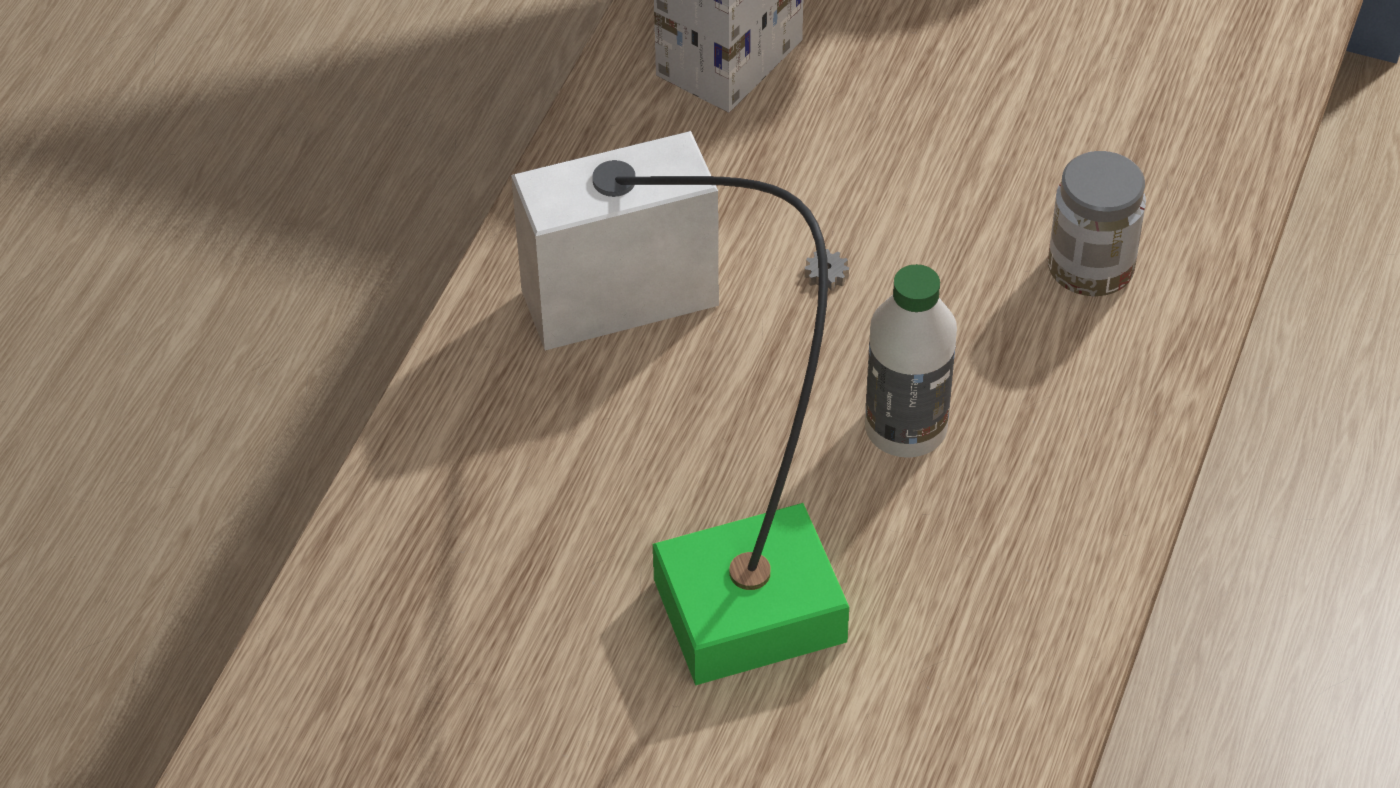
Q1. how far away is the spot at pixel (x=1012, y=111) from the camera in this shot
No need to be exact.
A1. Around 7 ft.

Q2. how far away is the gear at (x=835, y=270) from the camera in this shot
No need to be exact.
A2. Around 7 ft.

Q3. how far away is the bottle at (x=910, y=366) from the camera in this shot
No need to be exact.
A3. Around 6 ft.

Q4. how far away is the jar at (x=1097, y=223) from the camera in this shot
No need to be exact.
A4. Around 6 ft.

Q5. how far away is the spot at pixel (x=218, y=173) from the camera in this shot
No need to be exact.
A5. Around 10 ft.

Q6. how far away is the spot at pixel (x=1240, y=82) from the camera in this shot
No need to be exact.
A6. Around 7 ft.

Q7. I'd like the distance from the camera to the spot at pixel (x=543, y=169). No need to be exact.
A7. Around 6 ft.

Q8. What depth does the camera see the spot at pixel (x=592, y=2) at? No need to be exact.
A8. Around 10 ft.

